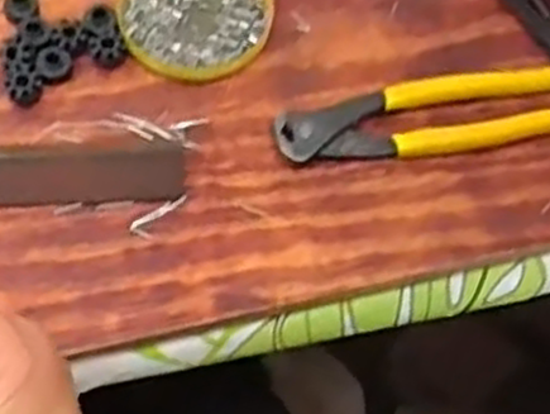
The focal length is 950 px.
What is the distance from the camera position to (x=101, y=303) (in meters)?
0.46

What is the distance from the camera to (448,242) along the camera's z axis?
1.591ft

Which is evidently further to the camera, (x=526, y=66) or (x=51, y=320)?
(x=526, y=66)

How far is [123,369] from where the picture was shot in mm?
466

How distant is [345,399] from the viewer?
117.8 centimetres

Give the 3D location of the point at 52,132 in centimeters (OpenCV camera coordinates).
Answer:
(-11.7, -3.9, 49.8)

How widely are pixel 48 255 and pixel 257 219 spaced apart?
0.346ft

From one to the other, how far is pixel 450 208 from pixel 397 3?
134 mm

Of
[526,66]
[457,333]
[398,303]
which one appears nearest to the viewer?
[398,303]

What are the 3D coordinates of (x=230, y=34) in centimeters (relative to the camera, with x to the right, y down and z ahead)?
(-2.5, -9.5, 53.0)

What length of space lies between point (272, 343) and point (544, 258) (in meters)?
0.15

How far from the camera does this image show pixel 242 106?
0.51 meters

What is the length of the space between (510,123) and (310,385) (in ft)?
2.29

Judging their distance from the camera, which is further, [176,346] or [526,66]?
[526,66]

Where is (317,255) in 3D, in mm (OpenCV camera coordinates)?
(21, 24, 475)

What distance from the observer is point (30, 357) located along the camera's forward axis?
0.863 feet

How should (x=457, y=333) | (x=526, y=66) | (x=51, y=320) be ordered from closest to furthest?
1. (x=51, y=320)
2. (x=526, y=66)
3. (x=457, y=333)

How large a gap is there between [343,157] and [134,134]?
11.1cm

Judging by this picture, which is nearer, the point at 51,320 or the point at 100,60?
the point at 51,320

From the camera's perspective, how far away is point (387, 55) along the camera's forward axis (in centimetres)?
53.8

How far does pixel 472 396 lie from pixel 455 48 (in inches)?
29.48

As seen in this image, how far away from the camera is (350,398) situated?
3.869ft

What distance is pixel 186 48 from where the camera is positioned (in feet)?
1.72
